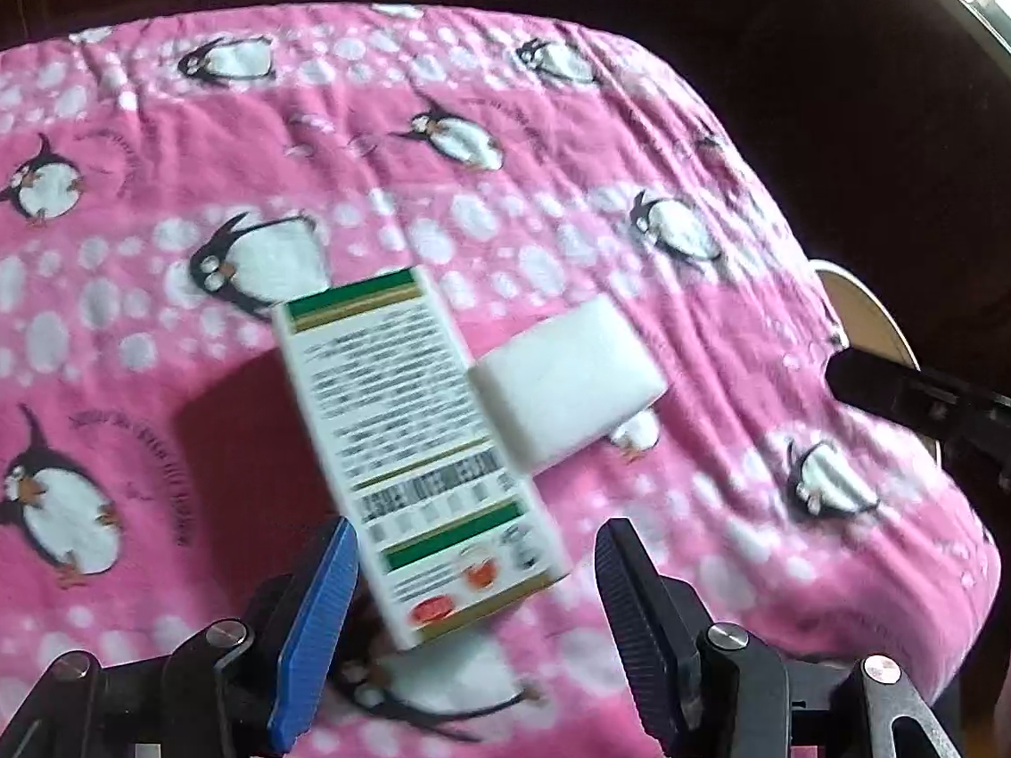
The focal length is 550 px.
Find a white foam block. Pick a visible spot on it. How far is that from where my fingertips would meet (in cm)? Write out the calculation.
Where the fingertips would meet: pixel (473, 545), depth: about 13.1 cm
White foam block: pixel (568, 380), depth: about 16.3 cm
Forward = object depth - fingertip depth = 16.3 - 13.1 = 3.2 cm
Right of the fingertips: about 2.8 cm
Down from the fingertips: about -4.1 cm
Distance = sqrt(forward^2 + right^2 + down^2) = sqrt(3.2^2 + 2.8^2 + (-4.1)^2) = 5.9 cm
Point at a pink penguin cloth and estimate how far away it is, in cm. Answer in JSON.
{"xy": [37, 353], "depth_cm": 14.6}
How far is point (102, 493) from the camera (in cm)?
13.9
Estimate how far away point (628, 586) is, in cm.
9.3
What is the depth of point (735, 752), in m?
0.051
